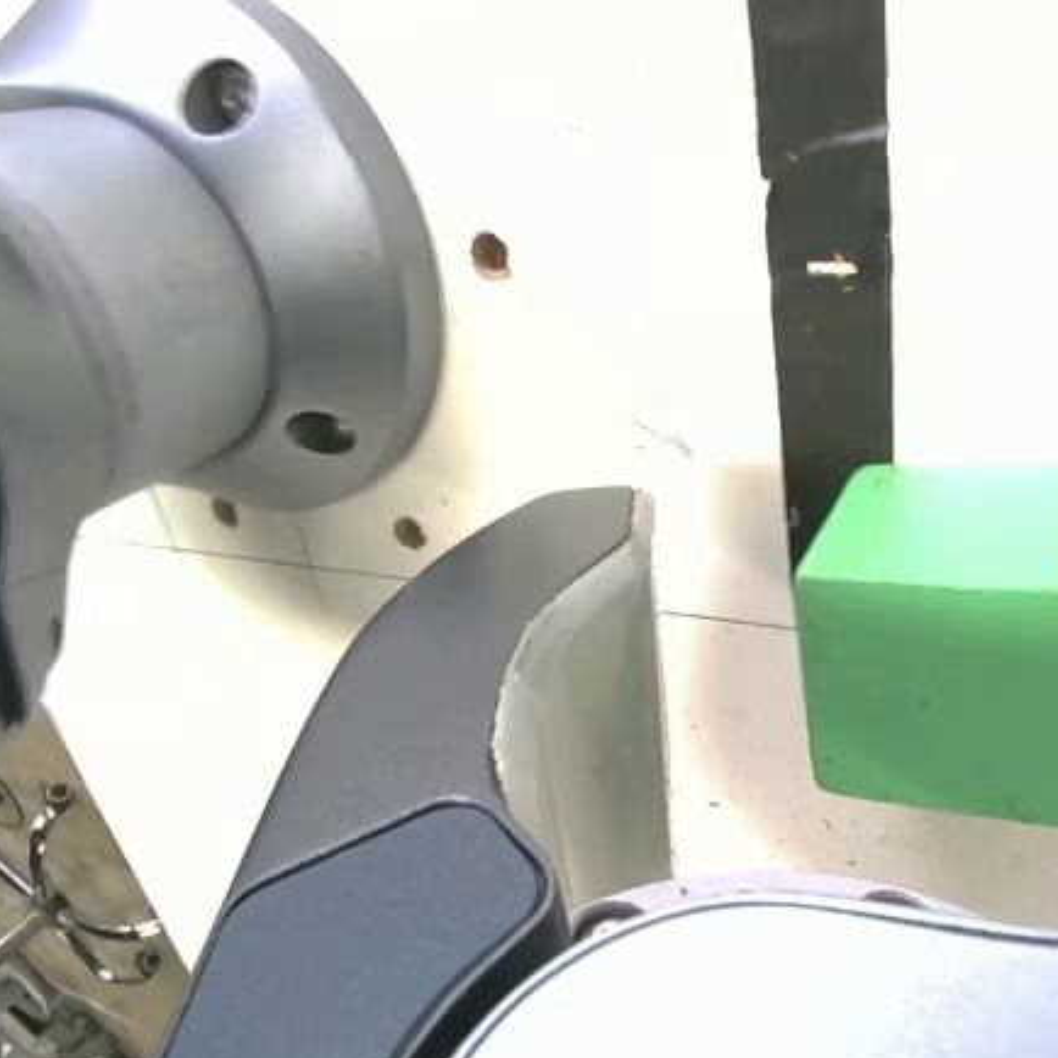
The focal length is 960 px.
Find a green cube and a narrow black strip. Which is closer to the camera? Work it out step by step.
Green cube: pixel (956, 639), depth ~ 12.6 cm
Narrow black strip: pixel (827, 244), depth ~ 14.7 cm
Comparison: 12.6 < 14.7
Answer: green cube
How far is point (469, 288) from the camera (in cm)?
17.7
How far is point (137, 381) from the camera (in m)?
0.150
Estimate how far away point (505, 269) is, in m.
0.172
